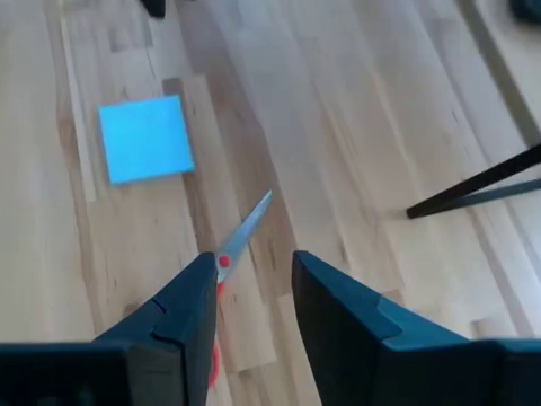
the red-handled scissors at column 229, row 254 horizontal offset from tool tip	left by 0.7 centimeters
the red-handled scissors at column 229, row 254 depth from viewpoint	31.9 centimeters
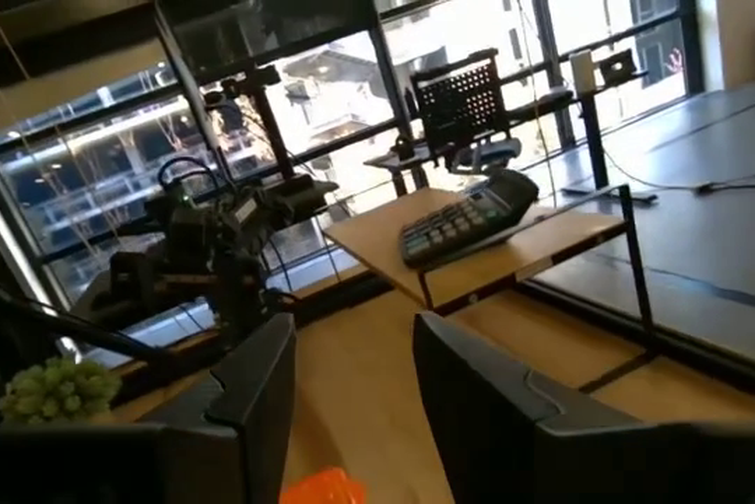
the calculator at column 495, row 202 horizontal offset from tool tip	right by 16.7 centimeters
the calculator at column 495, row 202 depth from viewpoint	46.0 centimeters
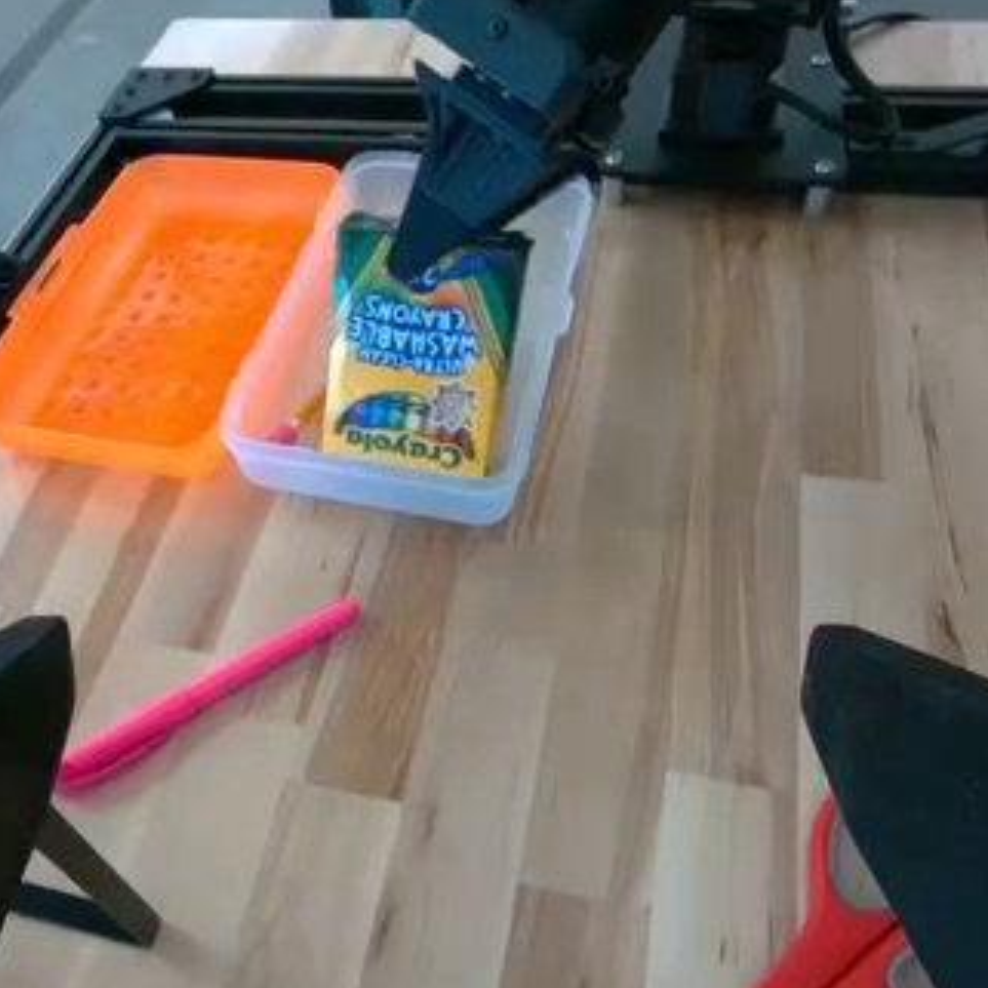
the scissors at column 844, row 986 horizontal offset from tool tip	right by 13.0 centimeters
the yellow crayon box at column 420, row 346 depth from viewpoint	41.8 centimeters
